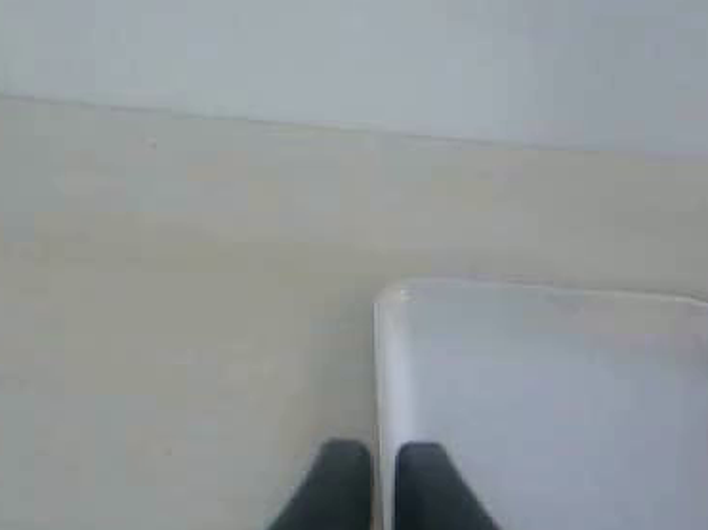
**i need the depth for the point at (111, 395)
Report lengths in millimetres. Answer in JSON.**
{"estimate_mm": 412}

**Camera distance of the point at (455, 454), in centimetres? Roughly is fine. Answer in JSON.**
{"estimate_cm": 39}

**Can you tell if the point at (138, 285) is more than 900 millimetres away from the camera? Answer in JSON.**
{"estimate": false}

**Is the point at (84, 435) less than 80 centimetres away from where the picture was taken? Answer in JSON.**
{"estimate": true}

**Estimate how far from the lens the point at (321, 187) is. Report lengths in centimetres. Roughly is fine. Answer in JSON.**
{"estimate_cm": 60}

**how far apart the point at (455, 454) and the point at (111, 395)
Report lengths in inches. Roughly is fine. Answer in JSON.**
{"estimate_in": 6}

